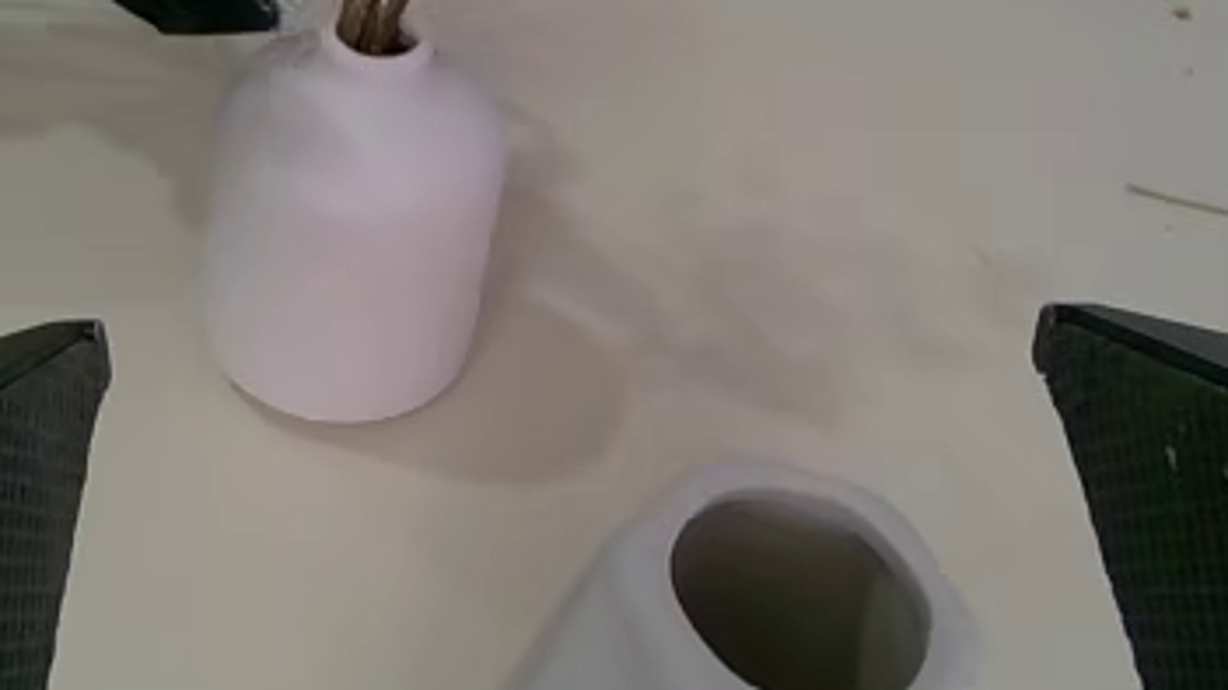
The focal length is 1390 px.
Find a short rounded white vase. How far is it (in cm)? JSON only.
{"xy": [358, 166], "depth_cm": 30.9}
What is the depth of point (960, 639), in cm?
16.7
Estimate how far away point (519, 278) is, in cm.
41.5
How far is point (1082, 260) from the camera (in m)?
0.47
